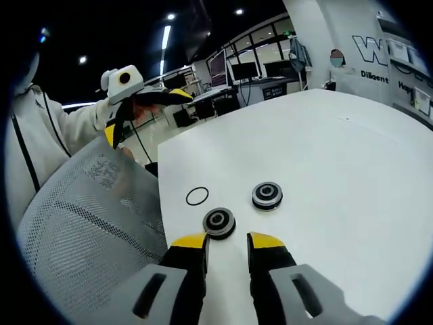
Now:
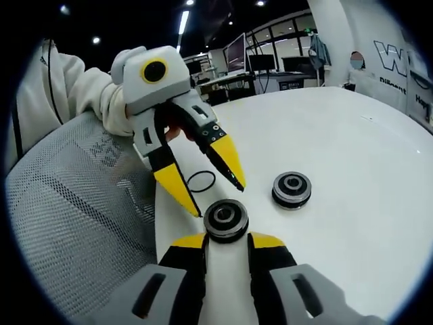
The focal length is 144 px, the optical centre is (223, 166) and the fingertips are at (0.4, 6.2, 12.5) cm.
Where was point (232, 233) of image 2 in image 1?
[224, 232]
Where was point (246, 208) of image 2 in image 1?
[232, 213]
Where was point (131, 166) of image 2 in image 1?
[129, 186]
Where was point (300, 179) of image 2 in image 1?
[272, 187]
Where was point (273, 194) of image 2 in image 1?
[253, 201]
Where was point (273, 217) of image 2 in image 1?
[254, 217]
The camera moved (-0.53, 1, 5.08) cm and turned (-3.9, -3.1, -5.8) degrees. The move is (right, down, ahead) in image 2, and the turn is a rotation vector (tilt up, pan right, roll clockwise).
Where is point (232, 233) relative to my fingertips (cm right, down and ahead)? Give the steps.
In image 1: (224, 232)
Lens distortion: too large to triangulate
Depth by eye ≈ 11.2 cm
Right of the camera ≈ 0.8 cm
Down from the camera ≈ 5.8 cm
From the fingertips = (right, down, depth) - fingertips = (0.8, 5.8, 11.2) - (0.4, 6.2, 12.5) = (0.4, -0.4, -1.3) cm
Is that point where the fingertips would close? yes
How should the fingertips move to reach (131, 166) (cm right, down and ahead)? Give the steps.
In image 1: (129, 186)
Lens distortion: too large to triangulate
Depth by eye ≈ 22.3 cm
Right of the camera ≈ -16.6 cm
Down from the camera ≈ 0.0 cm
From the fingertips = (right, down, depth) - fingertips = (-16.6, 0.0, 22.3) - (0.4, 6.2, 12.5) = (-17.0, -6.2, 9.8) cm
Is that point where the fingertips would close? no
